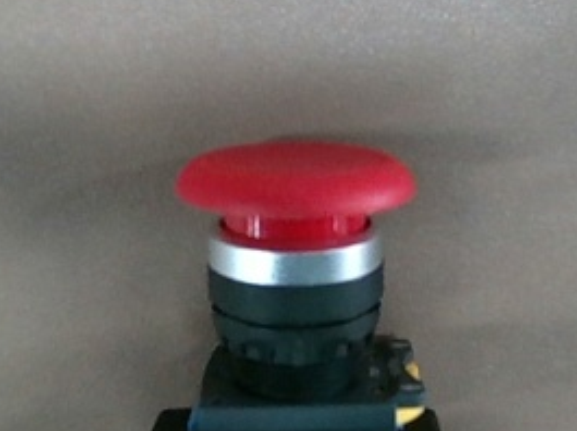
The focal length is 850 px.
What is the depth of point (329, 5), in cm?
15.0
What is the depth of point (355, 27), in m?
0.15
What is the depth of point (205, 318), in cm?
15.7
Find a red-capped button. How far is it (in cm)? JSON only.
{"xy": [288, 196], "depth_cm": 12.3}
